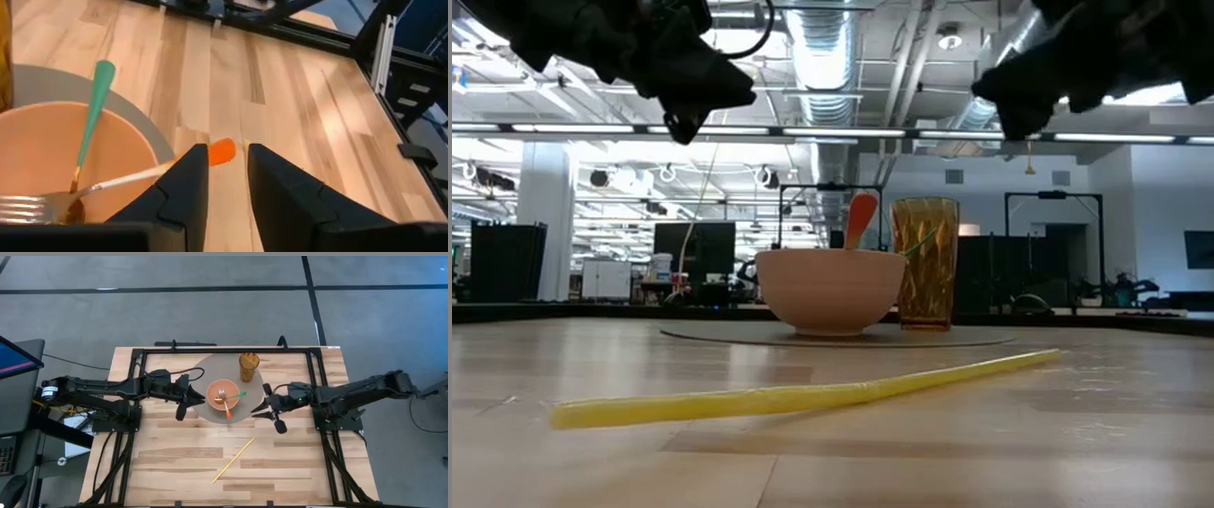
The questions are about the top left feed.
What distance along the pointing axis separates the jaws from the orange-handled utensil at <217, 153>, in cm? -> 13 centimeters ahead.
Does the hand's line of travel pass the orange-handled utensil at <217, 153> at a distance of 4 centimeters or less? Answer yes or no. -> no
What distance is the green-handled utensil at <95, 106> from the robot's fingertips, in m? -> 0.20 meters.
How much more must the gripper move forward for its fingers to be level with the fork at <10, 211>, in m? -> 0.11 meters in the pointing direction.
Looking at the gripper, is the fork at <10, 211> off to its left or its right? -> Left, judging by the image.
